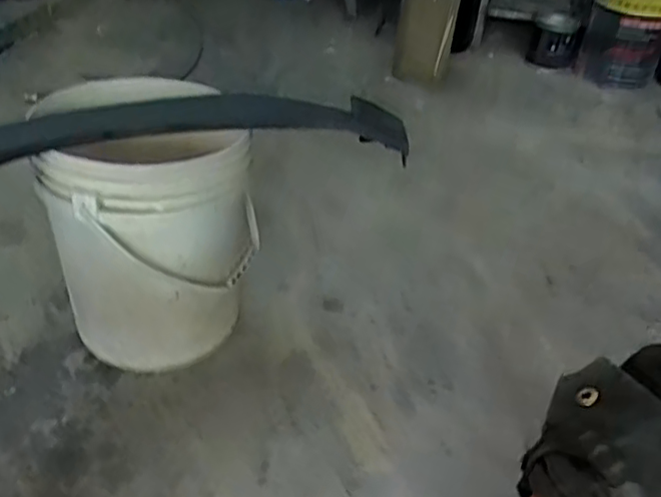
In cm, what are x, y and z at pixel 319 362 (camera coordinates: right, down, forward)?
(-1.7, 18.2, 99.3)

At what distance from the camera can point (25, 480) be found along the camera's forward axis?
30.52 inches

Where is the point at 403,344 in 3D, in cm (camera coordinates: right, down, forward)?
(12.4, 16.4, 106.4)

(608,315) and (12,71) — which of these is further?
(12,71)

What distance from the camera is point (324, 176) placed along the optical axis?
1.318m

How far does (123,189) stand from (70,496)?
1.261 feet

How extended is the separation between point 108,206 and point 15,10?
143.7cm

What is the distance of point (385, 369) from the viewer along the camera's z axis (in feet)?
3.263

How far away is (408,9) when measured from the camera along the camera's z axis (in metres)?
1.651

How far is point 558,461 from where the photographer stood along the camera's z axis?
318mm

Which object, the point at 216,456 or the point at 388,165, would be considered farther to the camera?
the point at 388,165

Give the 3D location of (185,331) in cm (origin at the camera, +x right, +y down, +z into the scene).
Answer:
(-21.4, 12.2, 91.9)

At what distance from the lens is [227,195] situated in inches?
31.18

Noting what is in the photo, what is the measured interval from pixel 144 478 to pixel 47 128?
0.463 metres

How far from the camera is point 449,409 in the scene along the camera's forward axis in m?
0.955

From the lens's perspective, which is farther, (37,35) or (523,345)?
(37,35)

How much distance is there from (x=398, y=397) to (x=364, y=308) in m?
0.210

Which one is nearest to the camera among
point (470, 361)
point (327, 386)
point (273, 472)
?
point (273, 472)

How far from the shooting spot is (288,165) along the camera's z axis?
1362 mm

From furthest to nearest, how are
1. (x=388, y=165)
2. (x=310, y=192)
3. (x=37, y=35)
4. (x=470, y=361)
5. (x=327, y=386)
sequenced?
(x=37, y=35) → (x=310, y=192) → (x=388, y=165) → (x=470, y=361) → (x=327, y=386)

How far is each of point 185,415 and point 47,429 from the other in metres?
0.182

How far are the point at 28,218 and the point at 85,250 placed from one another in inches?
19.26

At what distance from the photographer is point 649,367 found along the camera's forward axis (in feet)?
1.169
